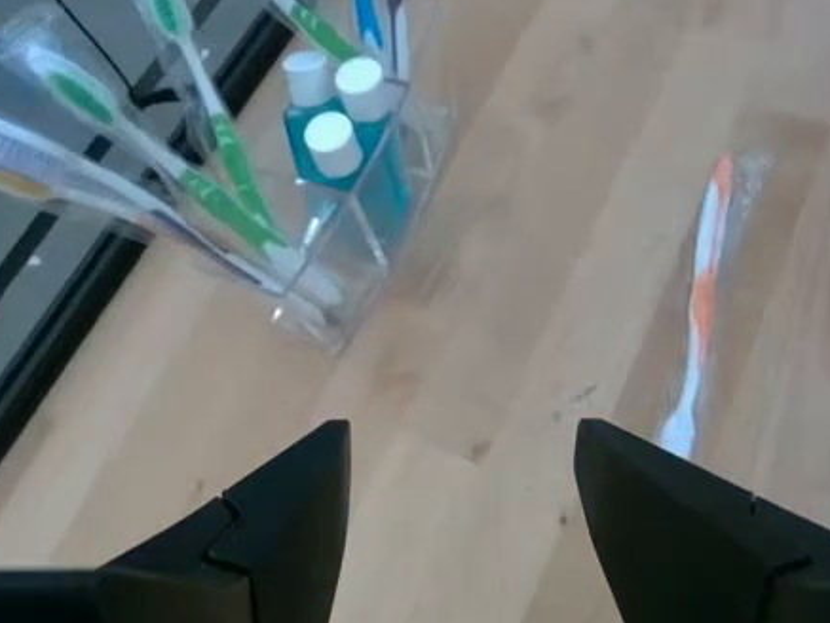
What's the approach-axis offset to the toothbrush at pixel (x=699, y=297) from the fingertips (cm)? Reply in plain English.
Around 20.2 centimetres forward.

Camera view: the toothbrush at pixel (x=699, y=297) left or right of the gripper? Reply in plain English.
For the toothbrush at pixel (x=699, y=297), it's right.

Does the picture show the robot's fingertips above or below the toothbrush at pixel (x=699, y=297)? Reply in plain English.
The robot's fingertips appear below the toothbrush at pixel (x=699, y=297) in the picture.

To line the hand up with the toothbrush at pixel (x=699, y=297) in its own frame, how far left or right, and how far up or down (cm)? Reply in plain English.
You'd move 13.9 centimetres right and 3.4 centimetres down.

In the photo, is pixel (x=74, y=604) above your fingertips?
No.

